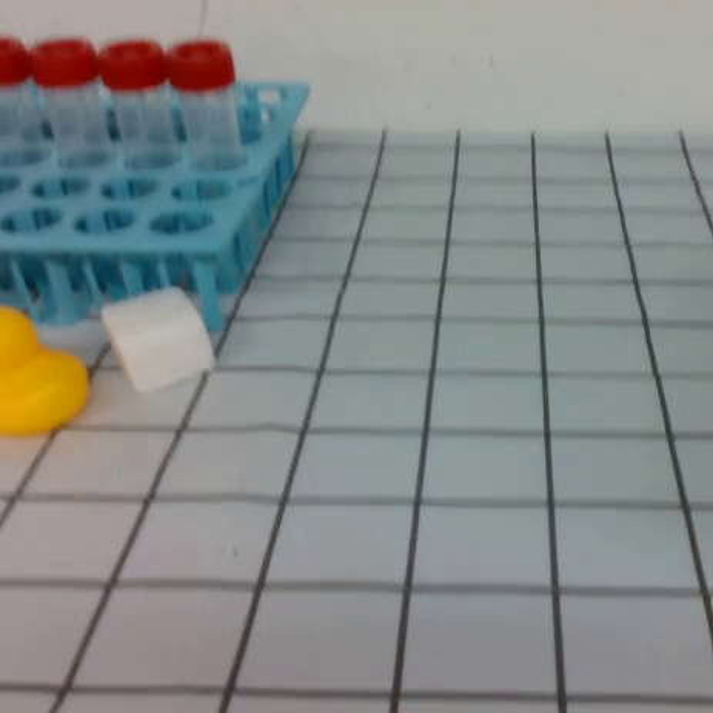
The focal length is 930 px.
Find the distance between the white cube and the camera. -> The distance between the lens and the white cube is 0.362 meters.
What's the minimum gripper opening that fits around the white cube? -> For the white cube, the width is 0.034 meters.
